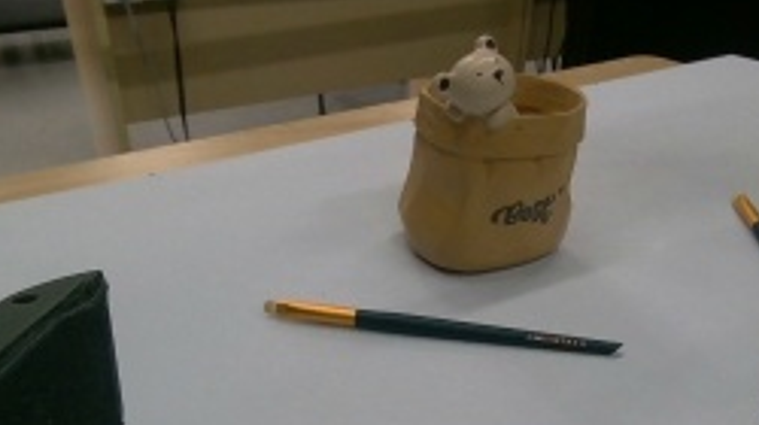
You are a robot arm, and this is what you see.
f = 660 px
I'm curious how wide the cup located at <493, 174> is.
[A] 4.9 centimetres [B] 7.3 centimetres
[B]
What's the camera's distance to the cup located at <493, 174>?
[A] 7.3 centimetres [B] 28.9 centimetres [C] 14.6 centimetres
[B]
